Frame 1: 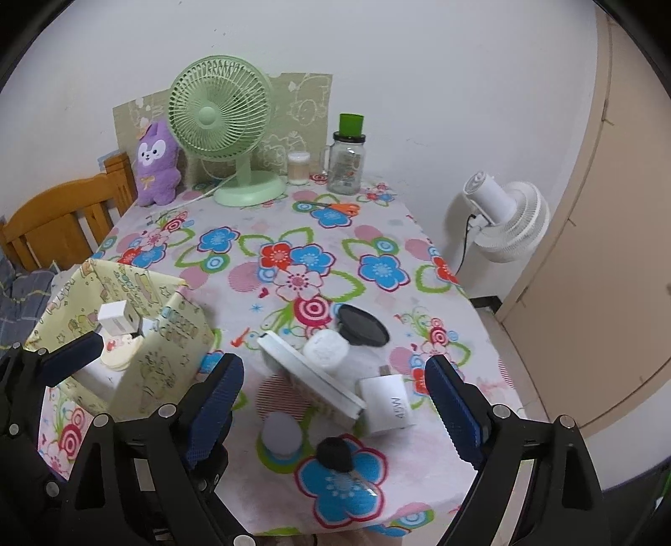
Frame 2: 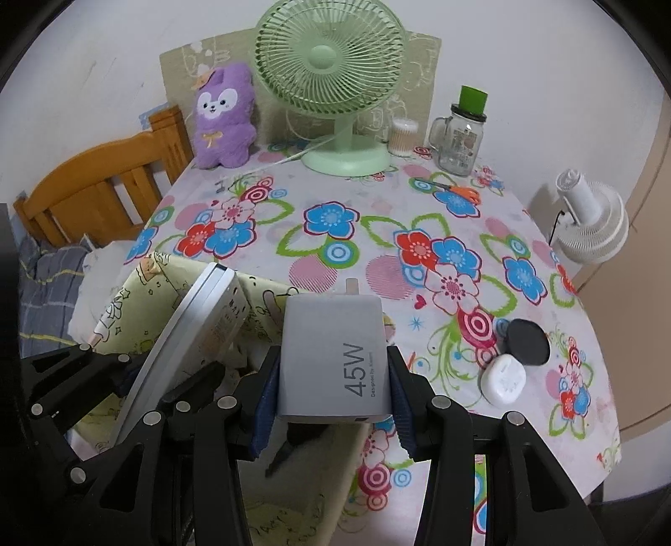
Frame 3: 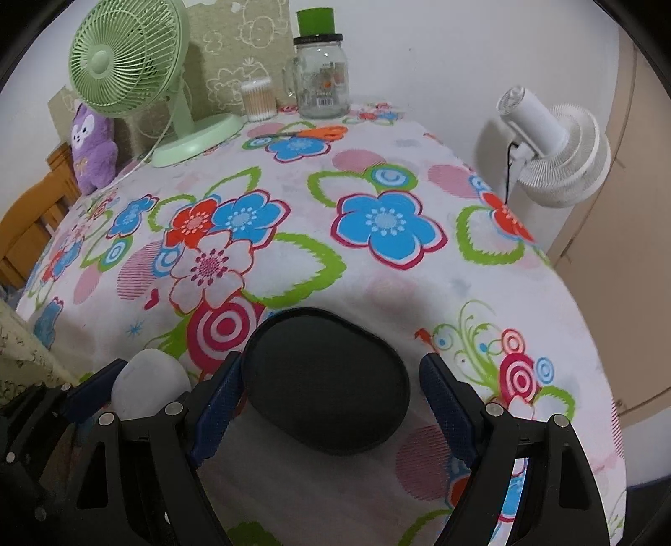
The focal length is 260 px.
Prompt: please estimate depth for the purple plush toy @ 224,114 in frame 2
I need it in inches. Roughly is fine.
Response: 15 in

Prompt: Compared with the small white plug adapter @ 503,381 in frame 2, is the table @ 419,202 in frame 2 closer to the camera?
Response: no

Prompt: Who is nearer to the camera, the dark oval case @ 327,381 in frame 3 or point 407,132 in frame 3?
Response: the dark oval case @ 327,381 in frame 3

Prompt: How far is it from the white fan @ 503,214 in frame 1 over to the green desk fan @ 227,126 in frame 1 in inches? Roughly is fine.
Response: 29 in

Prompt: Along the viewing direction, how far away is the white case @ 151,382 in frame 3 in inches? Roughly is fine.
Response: 4 in

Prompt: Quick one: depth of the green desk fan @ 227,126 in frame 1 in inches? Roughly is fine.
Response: 14 in

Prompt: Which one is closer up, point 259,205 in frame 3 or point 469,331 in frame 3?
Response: point 469,331 in frame 3

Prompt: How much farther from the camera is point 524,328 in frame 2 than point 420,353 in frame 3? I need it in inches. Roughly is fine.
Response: 4 in

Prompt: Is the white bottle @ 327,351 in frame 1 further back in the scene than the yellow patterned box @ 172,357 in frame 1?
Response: yes

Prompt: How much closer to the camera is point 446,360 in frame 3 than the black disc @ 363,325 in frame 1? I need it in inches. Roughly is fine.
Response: 7 in

